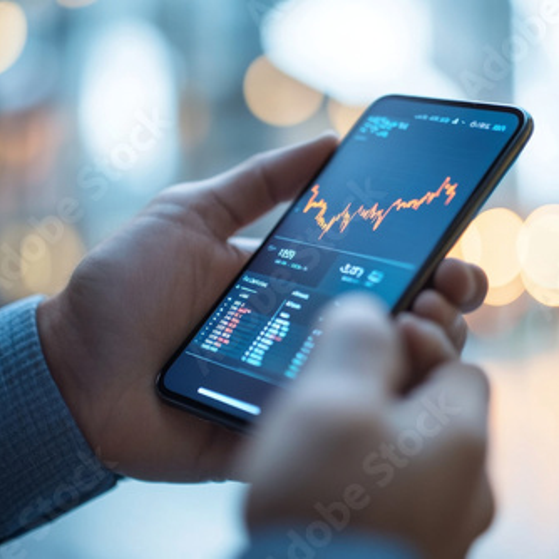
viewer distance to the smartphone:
35.8 cm.
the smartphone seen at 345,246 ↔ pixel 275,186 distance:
5.6 cm.
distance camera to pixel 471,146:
35.9 cm.
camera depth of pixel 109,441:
36.3 cm.
